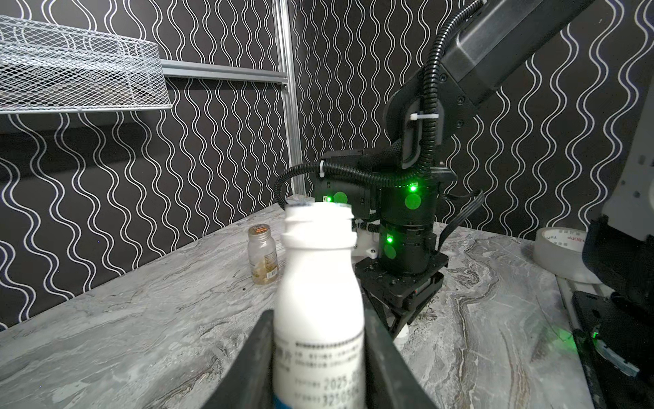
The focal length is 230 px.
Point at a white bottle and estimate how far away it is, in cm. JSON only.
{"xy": [318, 369], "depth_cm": 7.0}
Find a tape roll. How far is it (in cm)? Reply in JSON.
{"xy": [553, 261], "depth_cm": 38.7}
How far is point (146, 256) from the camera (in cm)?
54.7
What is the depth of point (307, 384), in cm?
7.0
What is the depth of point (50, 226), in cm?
42.6
